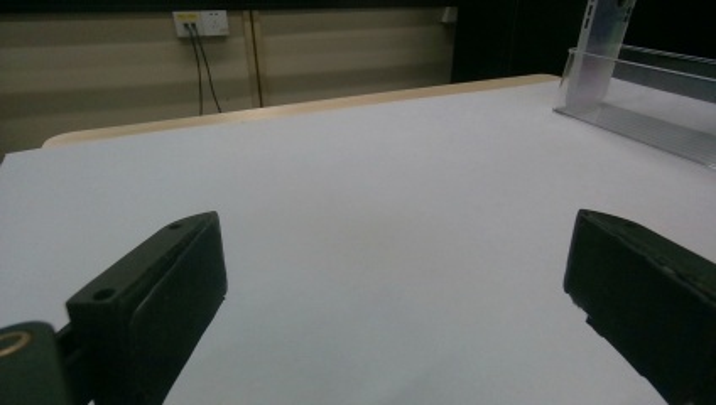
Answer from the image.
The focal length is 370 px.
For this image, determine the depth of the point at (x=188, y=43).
125.5 cm.

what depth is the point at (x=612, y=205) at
28.0 cm.

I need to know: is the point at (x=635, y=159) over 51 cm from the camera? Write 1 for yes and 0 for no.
0

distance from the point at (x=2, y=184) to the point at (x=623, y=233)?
38.5 cm.

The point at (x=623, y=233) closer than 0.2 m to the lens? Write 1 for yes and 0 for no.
1

